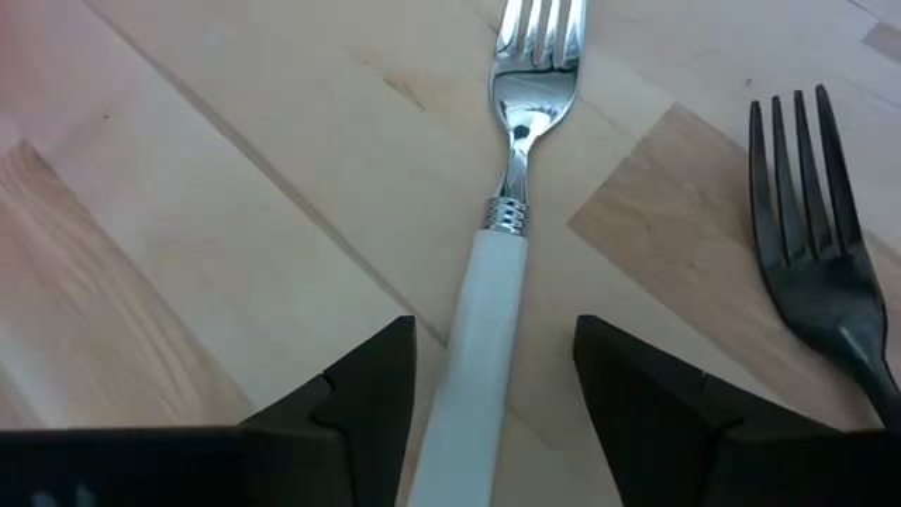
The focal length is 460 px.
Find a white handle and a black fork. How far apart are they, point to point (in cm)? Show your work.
White handle: at (458, 455), depth ≈ 9.2 cm
Black fork: at (818, 272), depth ≈ 9.3 cm
Offset across the image ≈ 8.3 cm
Depth offset = 9.3 − 9.2 = 0.1 cm
Straight-line distance = √(offset across the image² + depth offset²) = √(8.3² + 0.1²) = 8.3 cm
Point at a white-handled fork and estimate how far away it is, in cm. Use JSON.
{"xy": [537, 64], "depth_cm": 11.1}
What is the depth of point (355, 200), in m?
0.111
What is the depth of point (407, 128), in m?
0.113
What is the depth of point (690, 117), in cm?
10.5
